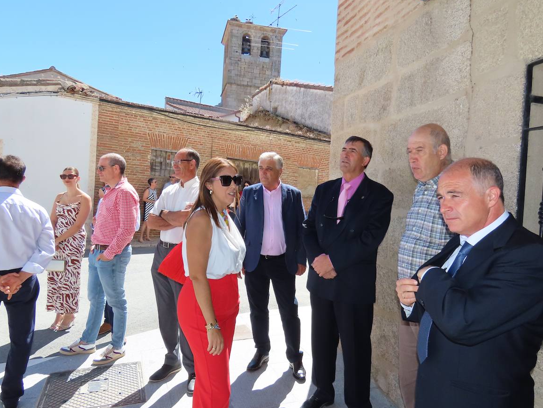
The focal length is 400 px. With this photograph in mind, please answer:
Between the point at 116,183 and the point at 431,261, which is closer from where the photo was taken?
the point at 431,261

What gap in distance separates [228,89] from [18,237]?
3618cm

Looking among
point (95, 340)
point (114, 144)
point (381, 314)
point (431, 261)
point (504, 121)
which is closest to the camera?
point (431, 261)

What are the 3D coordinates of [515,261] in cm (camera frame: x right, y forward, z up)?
(80, 129, -19)

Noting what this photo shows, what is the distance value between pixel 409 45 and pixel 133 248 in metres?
9.68

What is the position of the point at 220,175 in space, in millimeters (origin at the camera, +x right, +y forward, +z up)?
(-308, 2427, 174)

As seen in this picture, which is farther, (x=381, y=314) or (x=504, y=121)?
(x=381, y=314)

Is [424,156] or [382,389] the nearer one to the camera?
[424,156]

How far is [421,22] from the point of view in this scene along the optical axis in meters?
3.05

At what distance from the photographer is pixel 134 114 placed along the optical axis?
1255 centimetres

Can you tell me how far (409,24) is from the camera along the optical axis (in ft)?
10.5

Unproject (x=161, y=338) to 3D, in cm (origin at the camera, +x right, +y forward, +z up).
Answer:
(-120, 438, -146)

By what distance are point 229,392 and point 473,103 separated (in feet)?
7.58

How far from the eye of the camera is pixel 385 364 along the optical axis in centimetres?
331

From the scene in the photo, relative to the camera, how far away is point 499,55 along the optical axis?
7.74ft

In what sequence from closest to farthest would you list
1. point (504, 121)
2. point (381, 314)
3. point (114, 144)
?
point (504, 121) → point (381, 314) → point (114, 144)

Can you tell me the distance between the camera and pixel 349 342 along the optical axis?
9.15ft

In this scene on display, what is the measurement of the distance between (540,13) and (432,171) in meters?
0.98

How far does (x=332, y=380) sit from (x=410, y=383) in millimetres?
820

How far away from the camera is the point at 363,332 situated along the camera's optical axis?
2806mm

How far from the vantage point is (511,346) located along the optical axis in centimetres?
133

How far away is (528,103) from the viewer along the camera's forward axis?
2190 millimetres

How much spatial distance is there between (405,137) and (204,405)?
238 centimetres
